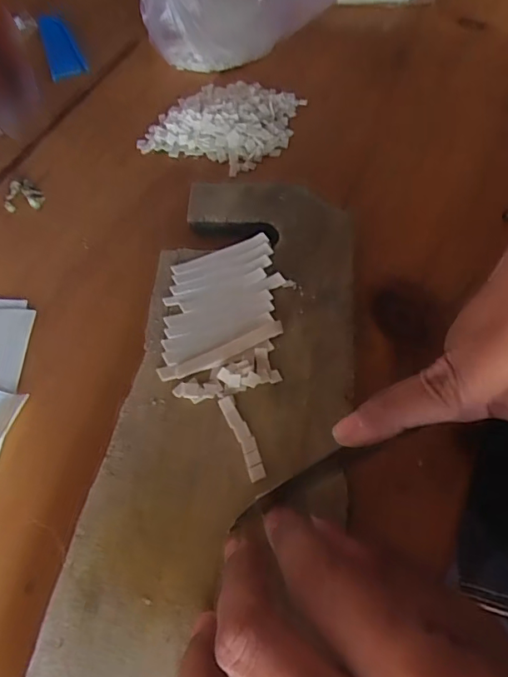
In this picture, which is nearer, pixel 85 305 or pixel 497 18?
pixel 85 305

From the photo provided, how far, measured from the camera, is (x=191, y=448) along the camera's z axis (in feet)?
0.709

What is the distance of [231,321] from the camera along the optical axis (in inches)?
9.67

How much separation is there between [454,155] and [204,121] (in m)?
0.159

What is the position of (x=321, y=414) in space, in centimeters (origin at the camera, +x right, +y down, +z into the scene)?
(2.9, 3.2, 22.0)

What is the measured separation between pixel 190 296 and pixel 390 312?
0.328 feet

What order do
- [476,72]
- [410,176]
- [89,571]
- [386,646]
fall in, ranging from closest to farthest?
[386,646] → [89,571] → [410,176] → [476,72]

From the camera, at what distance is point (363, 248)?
0.904 feet

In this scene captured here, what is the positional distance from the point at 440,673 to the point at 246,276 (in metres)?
0.181

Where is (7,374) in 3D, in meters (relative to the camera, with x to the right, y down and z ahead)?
(-0.118, 0.017, 0.250)

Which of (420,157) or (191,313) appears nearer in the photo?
(191,313)

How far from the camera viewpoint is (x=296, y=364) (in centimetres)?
23.3

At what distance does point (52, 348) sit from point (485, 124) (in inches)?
11.88

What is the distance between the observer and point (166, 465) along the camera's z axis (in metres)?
0.212

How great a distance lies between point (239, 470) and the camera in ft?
0.688

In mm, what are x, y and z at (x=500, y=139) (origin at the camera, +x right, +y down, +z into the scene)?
(157, -127, 333)

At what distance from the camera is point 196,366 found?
0.234m

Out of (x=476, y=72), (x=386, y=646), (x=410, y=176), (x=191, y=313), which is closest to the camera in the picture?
(x=386, y=646)

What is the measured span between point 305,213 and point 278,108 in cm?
10.8

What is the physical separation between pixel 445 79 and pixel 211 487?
0.320m

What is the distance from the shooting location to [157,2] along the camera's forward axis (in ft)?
1.122

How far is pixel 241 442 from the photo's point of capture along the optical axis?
0.215 metres

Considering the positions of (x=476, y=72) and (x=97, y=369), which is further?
(x=476, y=72)
